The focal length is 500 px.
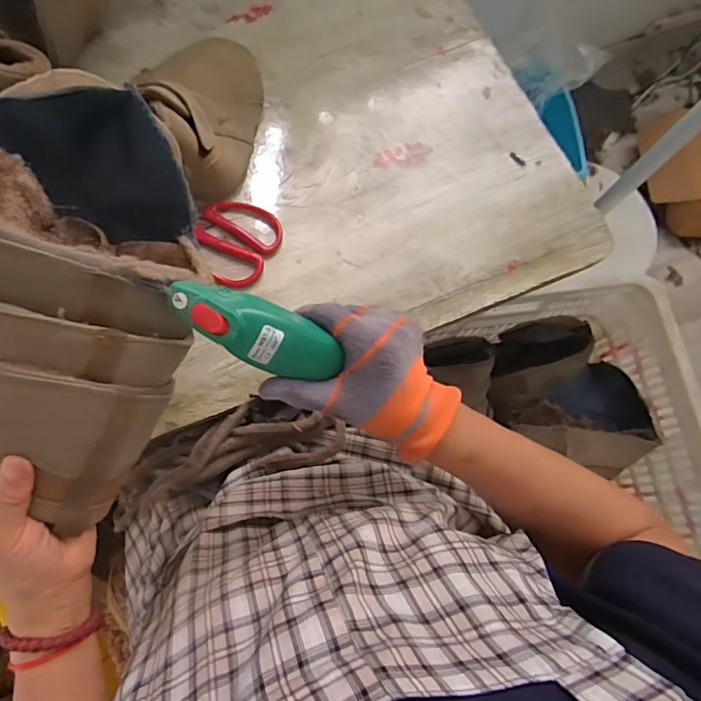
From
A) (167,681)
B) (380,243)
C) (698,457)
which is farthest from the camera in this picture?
(698,457)

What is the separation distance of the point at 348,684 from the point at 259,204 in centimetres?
51.0

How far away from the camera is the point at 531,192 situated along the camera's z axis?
2.166 feet

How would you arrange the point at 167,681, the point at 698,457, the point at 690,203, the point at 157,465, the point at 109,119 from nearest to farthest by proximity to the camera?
the point at 167,681
the point at 109,119
the point at 157,465
the point at 698,457
the point at 690,203

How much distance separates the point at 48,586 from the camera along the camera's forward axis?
11.42 inches

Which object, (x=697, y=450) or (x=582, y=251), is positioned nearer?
(x=582, y=251)

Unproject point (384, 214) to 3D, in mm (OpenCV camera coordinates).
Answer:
(34, -156, 611)

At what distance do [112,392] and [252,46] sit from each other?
22.32 inches

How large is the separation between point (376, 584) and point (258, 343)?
162mm

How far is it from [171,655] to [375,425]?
19.8cm

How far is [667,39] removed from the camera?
146.7 cm

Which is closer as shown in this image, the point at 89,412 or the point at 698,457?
the point at 89,412

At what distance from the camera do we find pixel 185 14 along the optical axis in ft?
2.225

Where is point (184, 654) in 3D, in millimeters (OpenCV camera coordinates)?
(-97, 177, 266)

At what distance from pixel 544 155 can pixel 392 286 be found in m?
0.263

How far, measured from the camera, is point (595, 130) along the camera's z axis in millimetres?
1357

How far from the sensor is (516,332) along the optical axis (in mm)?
998

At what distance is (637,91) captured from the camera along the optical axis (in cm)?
151.4

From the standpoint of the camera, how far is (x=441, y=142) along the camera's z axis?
2.167 feet

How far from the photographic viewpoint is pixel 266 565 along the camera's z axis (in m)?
0.325

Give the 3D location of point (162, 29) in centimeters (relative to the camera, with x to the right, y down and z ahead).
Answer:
(-25.5, -42.3, 66.3)

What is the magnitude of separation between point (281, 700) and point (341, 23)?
77.4cm
